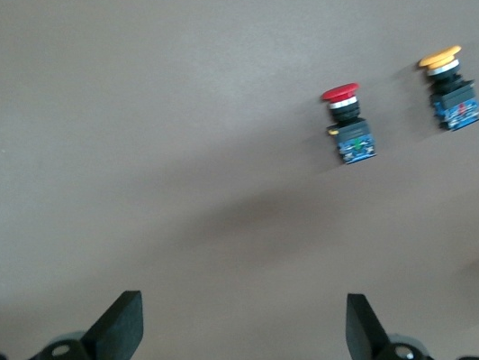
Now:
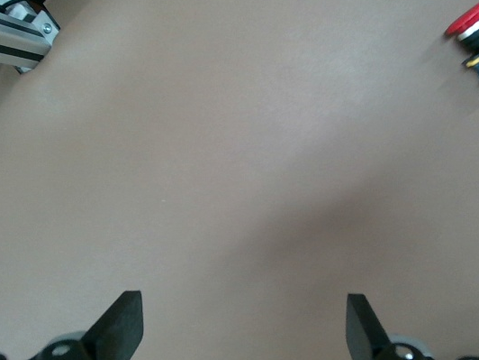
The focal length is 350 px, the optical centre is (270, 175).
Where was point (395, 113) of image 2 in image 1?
[258, 148]
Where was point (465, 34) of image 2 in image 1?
[335, 105]
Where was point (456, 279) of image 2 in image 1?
[263, 306]
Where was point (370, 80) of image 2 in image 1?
[246, 111]
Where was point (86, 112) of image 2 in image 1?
out of view
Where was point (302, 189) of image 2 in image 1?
[152, 187]
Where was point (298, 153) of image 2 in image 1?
[159, 153]
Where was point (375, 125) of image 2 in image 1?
[237, 153]
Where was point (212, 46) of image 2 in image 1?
[104, 14]
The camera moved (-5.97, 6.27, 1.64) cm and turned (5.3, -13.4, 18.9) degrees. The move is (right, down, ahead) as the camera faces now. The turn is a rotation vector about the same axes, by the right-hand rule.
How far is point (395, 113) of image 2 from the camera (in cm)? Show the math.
In image 1: (258, 148)
Lens distortion: small
Corrected for the turn = (258, 148) rotated by (-5.3, 13.4, -18.9) degrees = (336, 172)
Disparity in x = 336 - 395 = -59 px
Pixels from centre = 336 - 270 = 66 px
Depth = (focal length · move right - pixels from centre · move ahead) / disparity = (350 · (-5.97) - 66 · 1.64) / (-59) = (-2089.5 - 108.24) / (-59) = -2197.74 / (-59) = 37.2 cm
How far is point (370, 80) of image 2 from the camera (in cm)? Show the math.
In image 1: (246, 111)
Lens distortion: small
Corrected for the turn = (246, 111) rotated by (-5.3, 13.4, -18.9) degrees = (313, 141)
Disparity in y = 141 - 80 = 61 px
Pixels from centre = 141 - 175 = -34 px
Depth = (focal length · move down - pixels from centre · move ahead) / disparity = (350 · 6.27 - (-34) · 1.64) / 61 = (2194.5 - (-55.76)) / 61 = 2250.26 / 61 = 36.9 cm
